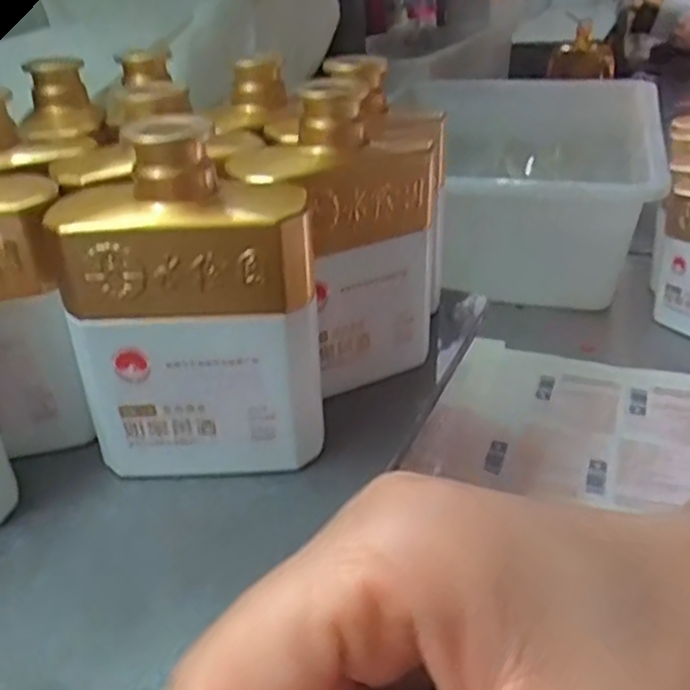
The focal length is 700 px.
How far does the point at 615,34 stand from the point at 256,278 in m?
1.901

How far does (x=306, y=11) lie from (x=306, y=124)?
59.3 centimetres

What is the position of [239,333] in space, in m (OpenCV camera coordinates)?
(-0.047, -0.005, 0.310)

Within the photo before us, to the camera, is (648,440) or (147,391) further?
(648,440)

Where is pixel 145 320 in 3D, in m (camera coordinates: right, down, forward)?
(-0.087, -0.011, 0.307)

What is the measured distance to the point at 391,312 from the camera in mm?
405

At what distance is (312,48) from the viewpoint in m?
0.866

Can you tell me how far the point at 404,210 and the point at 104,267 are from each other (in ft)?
0.517

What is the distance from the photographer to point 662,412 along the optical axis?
57.5cm

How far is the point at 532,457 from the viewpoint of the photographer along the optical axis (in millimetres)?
551

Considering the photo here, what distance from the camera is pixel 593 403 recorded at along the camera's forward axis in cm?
59.4

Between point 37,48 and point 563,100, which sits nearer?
point 37,48

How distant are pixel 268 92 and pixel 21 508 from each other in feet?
0.915

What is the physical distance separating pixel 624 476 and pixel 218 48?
0.563 m

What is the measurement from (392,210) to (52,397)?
0.200 m

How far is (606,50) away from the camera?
1160mm

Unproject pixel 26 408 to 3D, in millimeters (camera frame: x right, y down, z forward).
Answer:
(-164, 32, 360)

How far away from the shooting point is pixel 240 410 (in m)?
0.333

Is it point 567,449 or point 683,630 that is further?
point 567,449

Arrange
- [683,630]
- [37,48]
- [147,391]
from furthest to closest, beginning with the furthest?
1. [37,48]
2. [147,391]
3. [683,630]

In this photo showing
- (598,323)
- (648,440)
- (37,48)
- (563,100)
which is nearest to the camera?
(648,440)

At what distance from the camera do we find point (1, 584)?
11.86 inches

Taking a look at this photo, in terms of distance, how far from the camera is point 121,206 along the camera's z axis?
0.294 meters
